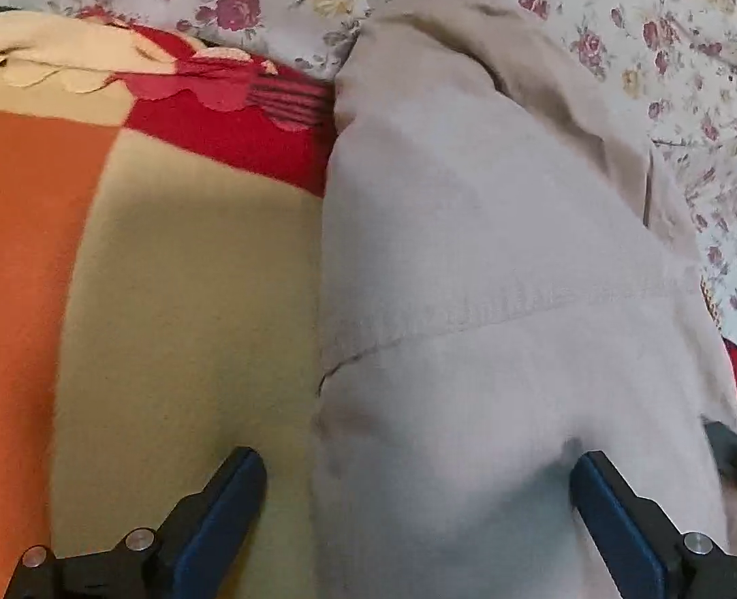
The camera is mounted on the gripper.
(1) Find the distance between the garment at [492, 379] and point [424, 596]. Give it in centimeters.
Solution: about 5.7 cm
(2) How far away from the viewer does the garment at [492, 379] sit in centimeters?
Solution: about 10.3 cm
(3) Please report the distance between the lens and point [597, 511]. Give it in centimeters.
Solution: about 8.3 cm
(4) Distance of point [405, 360] from the lens in centimeters?
Solution: about 10.2 cm
(5) 6.3 cm — is point [93, 275] closer than that to the camera?
Solution: no
(6) Depth estimate for point [140, 365], please. Give it in centimeters.
Solution: about 10.7 cm
(7) Estimate the distance that separates point [398, 209] and point [405, 360]. Give it in centimeters.
Solution: about 4.4 cm
